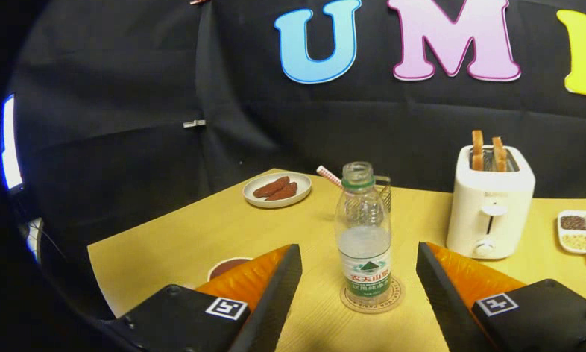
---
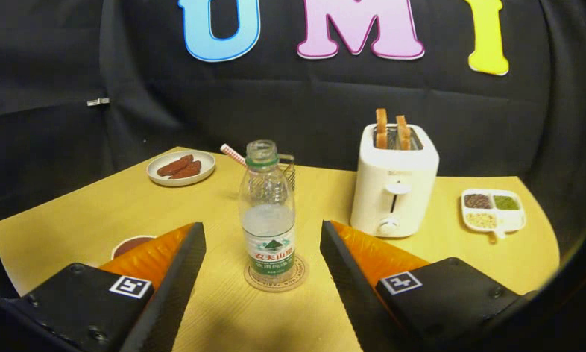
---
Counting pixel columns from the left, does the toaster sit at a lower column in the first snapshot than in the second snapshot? no
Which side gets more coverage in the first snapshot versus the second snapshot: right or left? left
